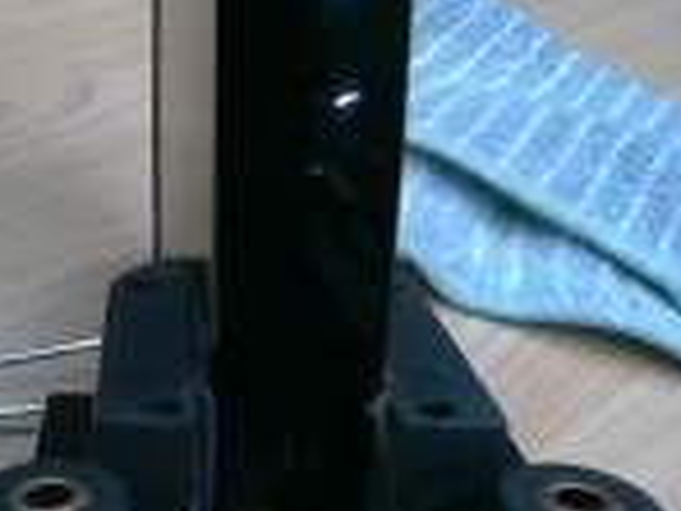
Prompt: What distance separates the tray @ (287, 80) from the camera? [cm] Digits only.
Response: 7.4

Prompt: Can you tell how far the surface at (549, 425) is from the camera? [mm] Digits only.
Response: 274

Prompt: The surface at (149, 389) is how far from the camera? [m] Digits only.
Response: 0.081

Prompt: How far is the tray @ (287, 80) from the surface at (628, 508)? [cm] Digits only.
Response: 3.9

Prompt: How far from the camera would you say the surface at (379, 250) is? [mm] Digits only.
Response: 79

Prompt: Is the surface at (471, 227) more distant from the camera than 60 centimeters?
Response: No

